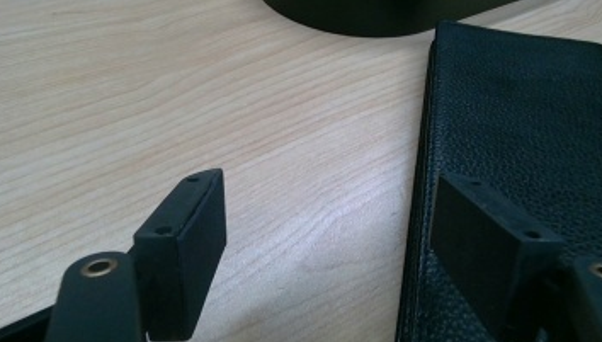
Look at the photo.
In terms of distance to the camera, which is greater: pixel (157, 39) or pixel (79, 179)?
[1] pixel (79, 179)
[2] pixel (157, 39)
2
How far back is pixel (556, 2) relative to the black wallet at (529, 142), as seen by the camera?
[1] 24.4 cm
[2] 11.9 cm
2
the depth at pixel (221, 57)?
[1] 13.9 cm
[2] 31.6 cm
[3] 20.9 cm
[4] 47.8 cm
3
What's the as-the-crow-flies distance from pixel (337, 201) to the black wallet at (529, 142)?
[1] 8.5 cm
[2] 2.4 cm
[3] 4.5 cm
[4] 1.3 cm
1
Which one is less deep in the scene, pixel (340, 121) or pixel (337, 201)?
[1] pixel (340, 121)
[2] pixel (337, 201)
2
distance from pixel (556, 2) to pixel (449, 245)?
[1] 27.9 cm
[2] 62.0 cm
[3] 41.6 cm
1
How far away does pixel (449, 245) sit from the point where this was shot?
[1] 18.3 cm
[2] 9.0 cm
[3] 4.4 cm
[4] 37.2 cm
2
